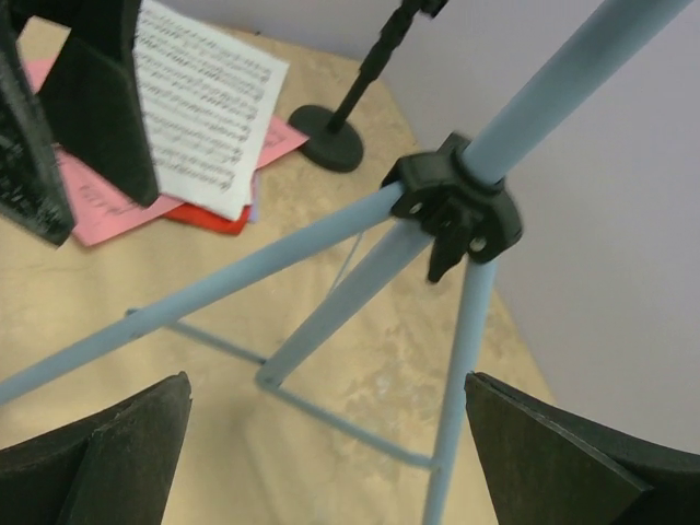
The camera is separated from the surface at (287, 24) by 72 centimeters.
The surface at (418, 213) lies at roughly 20 centimeters from the camera.
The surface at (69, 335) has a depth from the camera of 34 centimeters.
